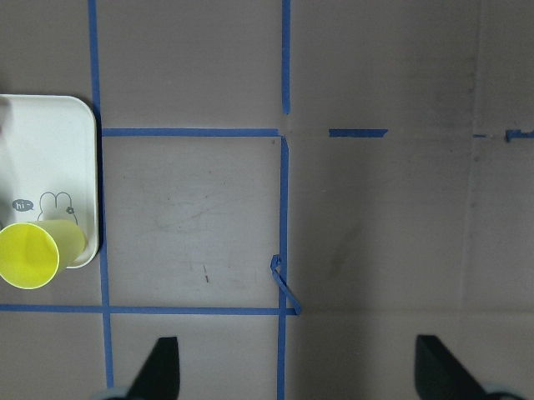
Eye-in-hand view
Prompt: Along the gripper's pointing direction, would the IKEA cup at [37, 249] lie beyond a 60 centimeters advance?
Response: No

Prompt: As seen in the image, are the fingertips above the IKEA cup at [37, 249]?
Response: No

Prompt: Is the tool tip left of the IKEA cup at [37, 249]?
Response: No

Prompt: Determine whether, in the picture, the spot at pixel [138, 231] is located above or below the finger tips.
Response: Above

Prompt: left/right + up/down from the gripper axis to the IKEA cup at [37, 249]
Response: Left 30.2 centimeters, down 3.7 centimeters

